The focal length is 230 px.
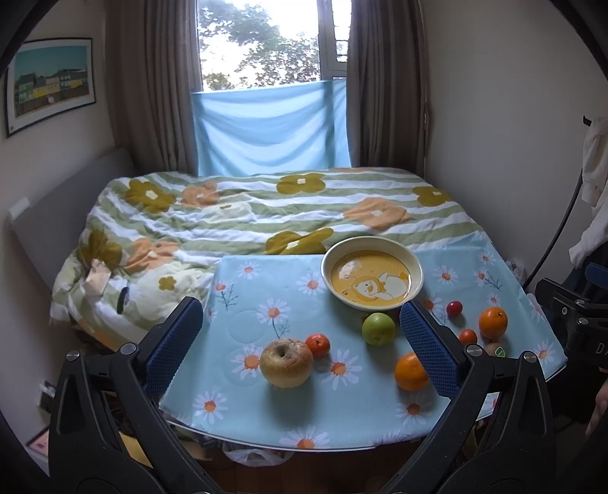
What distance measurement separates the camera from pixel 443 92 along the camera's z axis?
41.29 inches

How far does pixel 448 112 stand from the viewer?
41.91 inches

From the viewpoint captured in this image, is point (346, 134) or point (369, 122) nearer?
point (369, 122)

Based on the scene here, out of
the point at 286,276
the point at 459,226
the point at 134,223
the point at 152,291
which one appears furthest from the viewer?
the point at 134,223

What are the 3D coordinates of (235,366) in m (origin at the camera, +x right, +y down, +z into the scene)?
(-0.104, 0.208, 0.309)

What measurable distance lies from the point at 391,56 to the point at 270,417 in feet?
5.735

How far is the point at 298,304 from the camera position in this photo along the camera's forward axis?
0.413 m

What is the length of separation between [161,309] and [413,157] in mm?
1715

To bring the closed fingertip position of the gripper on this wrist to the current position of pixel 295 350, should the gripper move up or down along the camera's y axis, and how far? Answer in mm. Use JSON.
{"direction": "down", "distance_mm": 118}

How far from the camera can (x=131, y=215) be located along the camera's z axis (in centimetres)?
94.1

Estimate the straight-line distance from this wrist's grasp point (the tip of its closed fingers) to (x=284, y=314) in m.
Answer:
0.289

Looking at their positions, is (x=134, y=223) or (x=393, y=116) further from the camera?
(x=393, y=116)

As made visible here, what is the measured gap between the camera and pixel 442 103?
1.094 metres

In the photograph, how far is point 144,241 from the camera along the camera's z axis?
88.2 cm

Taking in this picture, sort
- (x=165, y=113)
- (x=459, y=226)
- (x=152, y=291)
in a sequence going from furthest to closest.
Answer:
(x=165, y=113), (x=459, y=226), (x=152, y=291)

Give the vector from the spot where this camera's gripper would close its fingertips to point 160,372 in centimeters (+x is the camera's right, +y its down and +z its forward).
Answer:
(-5.2, 1.7, -6.8)

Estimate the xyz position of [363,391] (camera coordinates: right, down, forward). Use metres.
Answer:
(0.085, 0.224, 0.265)

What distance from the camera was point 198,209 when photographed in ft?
3.734

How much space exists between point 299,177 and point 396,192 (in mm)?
542

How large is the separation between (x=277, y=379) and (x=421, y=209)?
0.988 m

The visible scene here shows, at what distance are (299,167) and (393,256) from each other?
1333 millimetres

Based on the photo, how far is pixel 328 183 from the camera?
4.028ft

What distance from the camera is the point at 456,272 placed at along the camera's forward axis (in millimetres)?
432

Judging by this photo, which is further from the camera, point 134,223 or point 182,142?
point 182,142

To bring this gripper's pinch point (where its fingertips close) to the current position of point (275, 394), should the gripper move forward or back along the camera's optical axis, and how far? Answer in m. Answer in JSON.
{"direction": "forward", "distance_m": 0.141}

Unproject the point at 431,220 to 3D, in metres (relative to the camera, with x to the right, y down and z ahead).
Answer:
(0.548, -0.050, 0.895)

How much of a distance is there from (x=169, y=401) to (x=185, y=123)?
5.264ft
